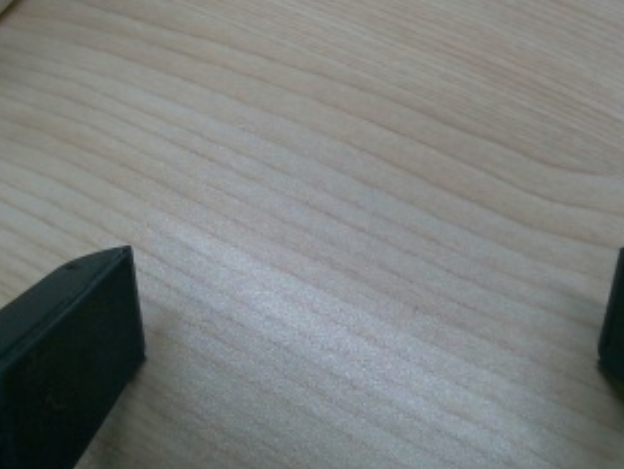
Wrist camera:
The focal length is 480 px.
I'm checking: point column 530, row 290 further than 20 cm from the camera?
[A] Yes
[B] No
[B] No
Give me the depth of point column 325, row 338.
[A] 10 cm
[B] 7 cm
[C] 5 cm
[A] 10 cm
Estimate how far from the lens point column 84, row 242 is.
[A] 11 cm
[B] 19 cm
[A] 11 cm
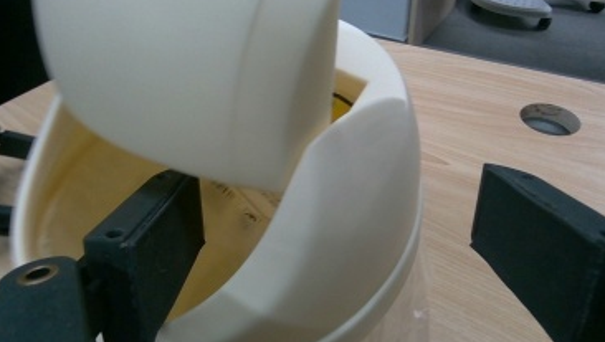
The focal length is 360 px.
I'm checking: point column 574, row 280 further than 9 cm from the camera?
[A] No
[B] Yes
[A] No
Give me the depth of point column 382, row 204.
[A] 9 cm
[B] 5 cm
[A] 9 cm
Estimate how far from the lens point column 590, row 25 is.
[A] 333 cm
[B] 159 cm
[B] 159 cm
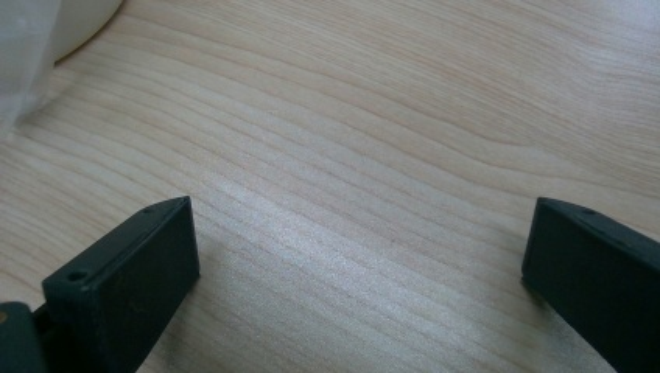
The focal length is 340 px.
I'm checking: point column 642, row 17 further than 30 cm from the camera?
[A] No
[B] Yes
[A] No
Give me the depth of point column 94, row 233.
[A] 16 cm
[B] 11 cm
[B] 11 cm
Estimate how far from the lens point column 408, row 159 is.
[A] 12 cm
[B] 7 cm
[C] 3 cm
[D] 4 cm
[A] 12 cm
